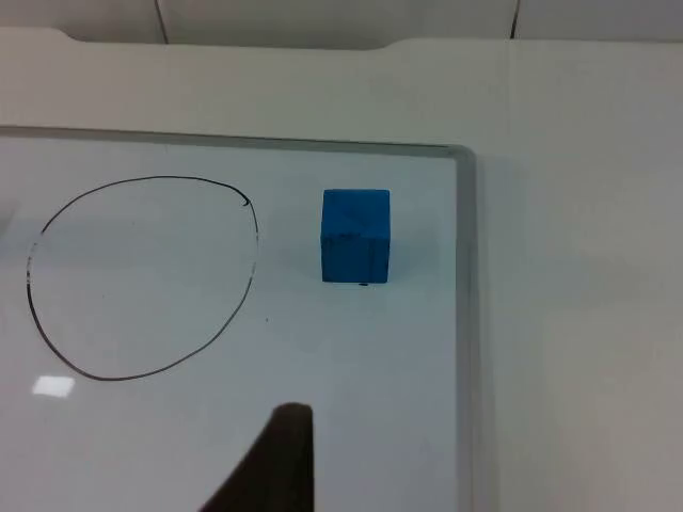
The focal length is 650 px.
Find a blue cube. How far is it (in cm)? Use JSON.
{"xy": [355, 237], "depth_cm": 45.4}
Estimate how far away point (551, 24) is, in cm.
73.2
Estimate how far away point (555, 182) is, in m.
0.56
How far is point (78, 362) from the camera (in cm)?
45.6
